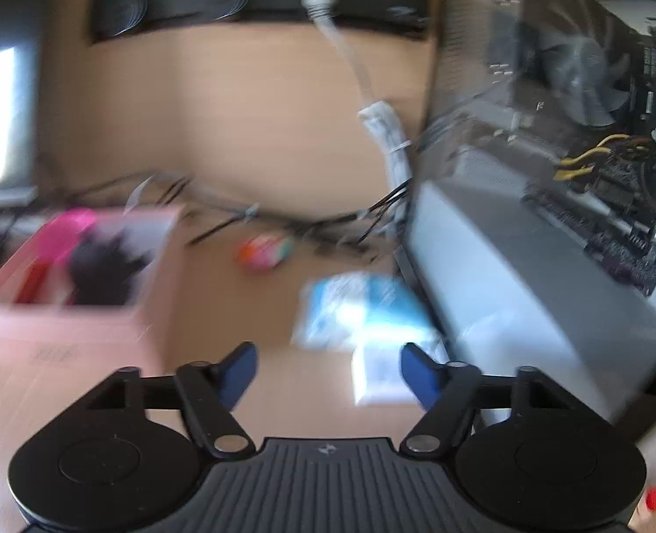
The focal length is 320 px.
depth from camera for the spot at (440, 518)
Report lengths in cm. It's 3.7 centimeters away.
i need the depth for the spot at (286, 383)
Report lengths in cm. Close to 24.3 centimeters.
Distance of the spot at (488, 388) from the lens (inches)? Close to 3.0 inches.
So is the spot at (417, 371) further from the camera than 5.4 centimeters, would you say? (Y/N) Y.
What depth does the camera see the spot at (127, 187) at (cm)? Around 42.5 centimeters.
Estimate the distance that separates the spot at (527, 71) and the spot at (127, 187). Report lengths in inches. Around 20.4 inches, point to point.
